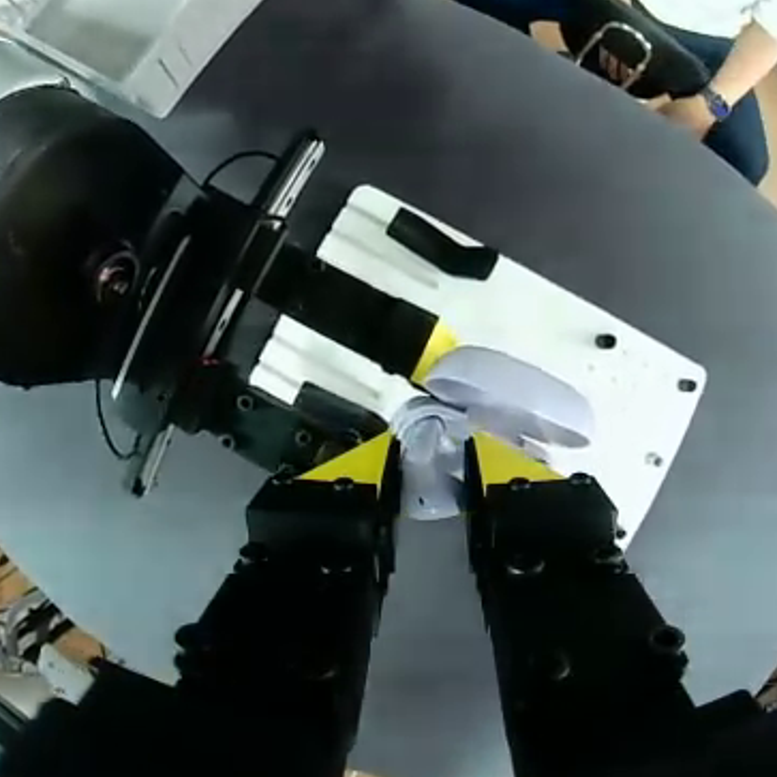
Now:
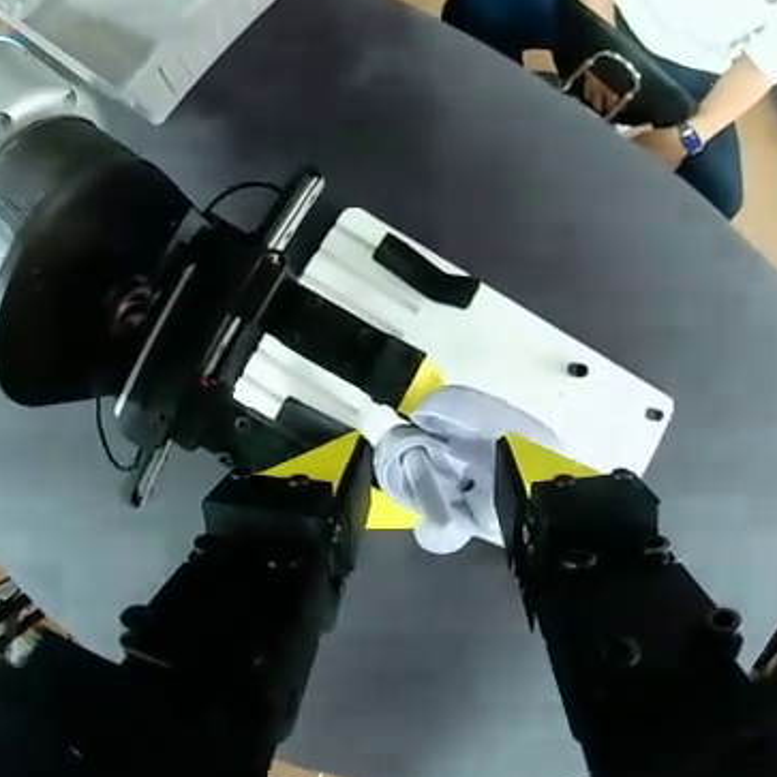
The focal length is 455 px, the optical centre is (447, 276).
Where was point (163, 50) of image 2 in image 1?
[163, 41]
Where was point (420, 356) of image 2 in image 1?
[432, 319]
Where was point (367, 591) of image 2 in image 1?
[396, 582]
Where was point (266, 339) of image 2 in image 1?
[282, 323]
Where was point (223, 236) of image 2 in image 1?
[221, 207]
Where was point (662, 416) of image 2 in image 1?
[695, 386]
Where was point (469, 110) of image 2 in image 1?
[478, 82]
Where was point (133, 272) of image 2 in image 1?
[116, 237]
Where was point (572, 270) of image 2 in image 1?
[594, 239]
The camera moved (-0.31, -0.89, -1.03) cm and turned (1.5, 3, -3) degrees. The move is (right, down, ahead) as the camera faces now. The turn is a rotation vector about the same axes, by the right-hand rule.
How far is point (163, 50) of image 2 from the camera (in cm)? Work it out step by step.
Same point in image 1: (163, 41)
Lens distortion: too large to triangulate
Estimated depth: about 24.1 cm
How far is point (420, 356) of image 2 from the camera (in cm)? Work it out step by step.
Same point in image 1: (432, 319)
Lens distortion: small
With the camera's turn undone = (432, 319) rotated by (-1.5, -3, 3) degrees = (405, 330)
Parallax in y = 330 - 356 = -26 px
Pixels from centre = 330 - 276 = 54 px
Depth = (focal length * move down - pixels from centre * move ahead) / parallax = (455 * (-0.89) - 54 * (-1.03)) / (-26) = (-404.95 - (-55.62)) / (-26) = -349.33 / (-26) = 13.4 cm
